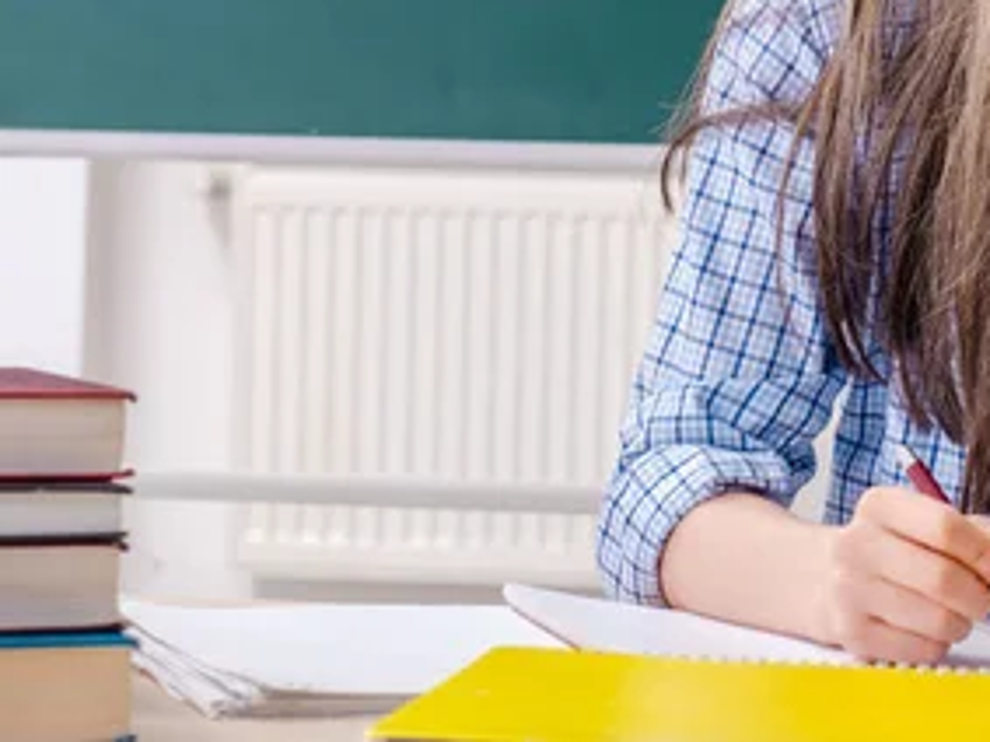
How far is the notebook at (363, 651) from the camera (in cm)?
281.8
